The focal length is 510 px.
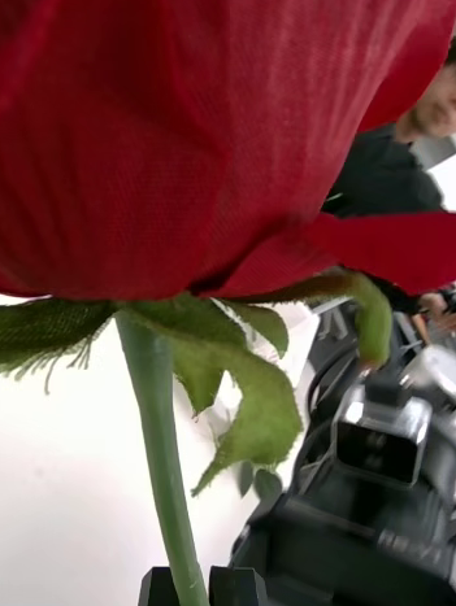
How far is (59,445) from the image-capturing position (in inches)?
17.87

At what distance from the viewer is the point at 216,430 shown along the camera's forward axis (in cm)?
67.1

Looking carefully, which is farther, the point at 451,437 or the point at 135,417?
the point at 135,417

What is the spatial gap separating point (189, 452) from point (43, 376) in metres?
0.212

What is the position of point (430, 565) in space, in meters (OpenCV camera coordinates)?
(0.096, 0.125, 0.238)

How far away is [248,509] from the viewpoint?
0.653 m

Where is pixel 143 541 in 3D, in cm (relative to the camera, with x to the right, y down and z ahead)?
(-8.2, 23.4, 48.2)

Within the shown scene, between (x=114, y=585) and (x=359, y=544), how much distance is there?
277 mm

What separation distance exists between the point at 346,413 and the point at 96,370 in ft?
1.163

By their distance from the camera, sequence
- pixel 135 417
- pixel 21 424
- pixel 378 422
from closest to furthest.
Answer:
pixel 378 422 → pixel 21 424 → pixel 135 417

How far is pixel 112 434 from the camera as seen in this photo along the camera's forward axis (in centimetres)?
51.5

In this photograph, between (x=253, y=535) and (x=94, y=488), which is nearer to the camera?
(x=253, y=535)

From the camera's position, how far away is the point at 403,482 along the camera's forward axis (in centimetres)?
25.3

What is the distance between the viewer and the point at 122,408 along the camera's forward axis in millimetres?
546

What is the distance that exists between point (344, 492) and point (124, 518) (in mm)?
273

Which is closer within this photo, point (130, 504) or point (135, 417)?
point (130, 504)

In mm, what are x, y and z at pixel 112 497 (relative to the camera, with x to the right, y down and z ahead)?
(-111, 188, 476)

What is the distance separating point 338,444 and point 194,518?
1.170 ft

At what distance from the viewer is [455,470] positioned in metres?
0.317

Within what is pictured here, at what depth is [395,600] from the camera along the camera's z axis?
0.247m

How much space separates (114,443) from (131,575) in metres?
0.126

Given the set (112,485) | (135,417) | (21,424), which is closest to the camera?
(21,424)

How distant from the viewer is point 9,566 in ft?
1.196
